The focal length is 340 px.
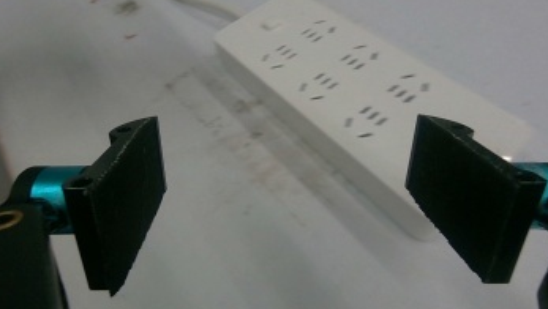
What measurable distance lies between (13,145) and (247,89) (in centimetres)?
20.6

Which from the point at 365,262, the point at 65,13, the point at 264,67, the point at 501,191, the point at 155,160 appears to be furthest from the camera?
the point at 65,13

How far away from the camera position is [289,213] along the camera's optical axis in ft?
0.71

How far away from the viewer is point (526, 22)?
0.28m

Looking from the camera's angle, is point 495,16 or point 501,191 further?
point 495,16

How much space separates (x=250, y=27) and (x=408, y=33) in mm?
132

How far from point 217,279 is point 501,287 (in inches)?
6.01

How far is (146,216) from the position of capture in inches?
3.81

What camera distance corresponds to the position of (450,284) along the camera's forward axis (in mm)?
185

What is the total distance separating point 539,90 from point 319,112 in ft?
0.52

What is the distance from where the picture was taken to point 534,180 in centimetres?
7.5

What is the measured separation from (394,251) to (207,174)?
13.0 cm

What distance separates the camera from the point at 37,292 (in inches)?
1.95

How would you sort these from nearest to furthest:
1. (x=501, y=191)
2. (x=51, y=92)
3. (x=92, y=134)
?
(x=501, y=191) → (x=92, y=134) → (x=51, y=92)

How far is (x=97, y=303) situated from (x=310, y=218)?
140mm

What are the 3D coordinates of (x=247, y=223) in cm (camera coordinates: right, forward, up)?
(-1.7, 21.8, -4.4)

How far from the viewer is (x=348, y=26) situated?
10.32 inches

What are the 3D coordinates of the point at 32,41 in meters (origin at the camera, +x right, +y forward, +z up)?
(-0.264, 0.361, 0.124)

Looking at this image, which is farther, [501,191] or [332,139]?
[332,139]

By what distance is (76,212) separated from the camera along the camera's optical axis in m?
0.07

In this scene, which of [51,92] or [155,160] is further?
[51,92]

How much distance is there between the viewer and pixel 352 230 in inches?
8.17

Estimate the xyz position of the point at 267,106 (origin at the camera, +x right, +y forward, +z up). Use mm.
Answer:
(-5, 266, 37)
